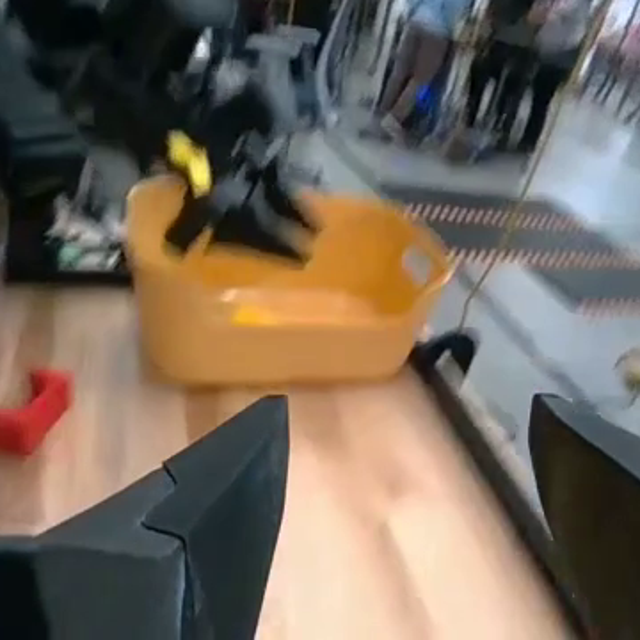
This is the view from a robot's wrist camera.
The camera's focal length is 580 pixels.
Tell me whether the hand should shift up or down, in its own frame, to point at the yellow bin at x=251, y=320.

To aim directly at the yellow bin at x=251, y=320, the end effector must shift, in its own frame, down.

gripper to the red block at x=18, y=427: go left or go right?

For alignment with the red block at x=18, y=427, the direction of travel is left.

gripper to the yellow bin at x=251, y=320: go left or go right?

For alignment with the yellow bin at x=251, y=320, the direction of travel is left.

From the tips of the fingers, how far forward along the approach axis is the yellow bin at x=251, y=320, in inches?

The fingertips would draw even with the yellow bin at x=251, y=320 after a forward move of 13.3 inches.

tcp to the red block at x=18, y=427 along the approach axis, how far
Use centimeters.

The axial distance from the jaws to the red block at x=18, y=427 is 23.7 centimeters.

